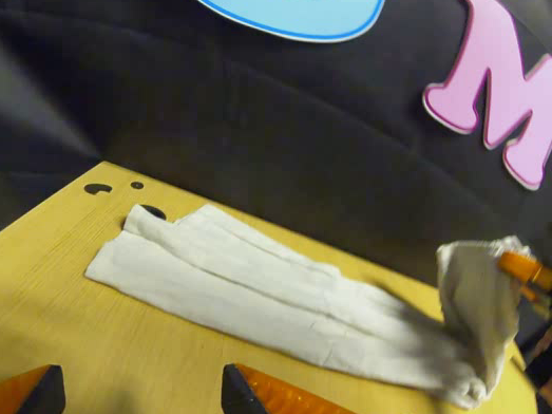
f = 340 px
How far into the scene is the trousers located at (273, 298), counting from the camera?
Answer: 0.439 meters.
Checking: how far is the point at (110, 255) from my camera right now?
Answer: 0.364 meters.
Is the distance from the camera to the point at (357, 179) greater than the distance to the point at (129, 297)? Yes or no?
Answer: Yes.
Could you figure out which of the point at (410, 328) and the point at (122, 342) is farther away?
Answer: The point at (410, 328).
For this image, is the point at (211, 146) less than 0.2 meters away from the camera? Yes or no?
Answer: No.
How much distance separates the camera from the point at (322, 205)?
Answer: 0.623 meters.
